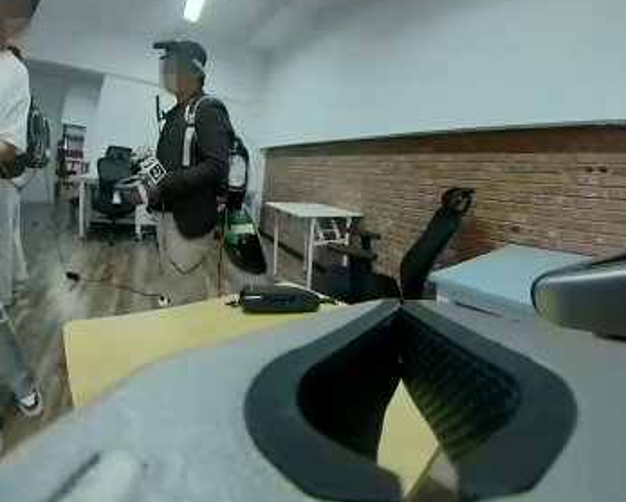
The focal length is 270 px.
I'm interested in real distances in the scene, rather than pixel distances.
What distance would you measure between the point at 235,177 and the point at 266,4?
3.10 m

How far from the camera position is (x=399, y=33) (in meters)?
1.62

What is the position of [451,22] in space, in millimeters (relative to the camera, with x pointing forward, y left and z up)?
(1208, -853, 1489)

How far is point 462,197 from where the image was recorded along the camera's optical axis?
123.0cm

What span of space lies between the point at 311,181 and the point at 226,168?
7.105ft

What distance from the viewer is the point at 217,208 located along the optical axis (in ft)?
4.13

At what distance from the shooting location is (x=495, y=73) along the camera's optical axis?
1062mm

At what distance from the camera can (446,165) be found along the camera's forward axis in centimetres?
159.7

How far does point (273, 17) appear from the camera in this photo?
9.541ft

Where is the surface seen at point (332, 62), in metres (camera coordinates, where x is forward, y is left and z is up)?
(2.452, -0.115, 1.973)

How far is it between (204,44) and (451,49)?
4.08 metres

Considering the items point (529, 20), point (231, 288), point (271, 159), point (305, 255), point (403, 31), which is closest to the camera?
point (529, 20)

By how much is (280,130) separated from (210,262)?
2.86 meters

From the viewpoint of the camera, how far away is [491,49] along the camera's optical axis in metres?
1.04

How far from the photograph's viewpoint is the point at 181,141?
107.9cm

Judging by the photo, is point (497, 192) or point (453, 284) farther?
point (497, 192)

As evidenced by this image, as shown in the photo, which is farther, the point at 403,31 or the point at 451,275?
the point at 403,31

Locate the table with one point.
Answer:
[156,334]
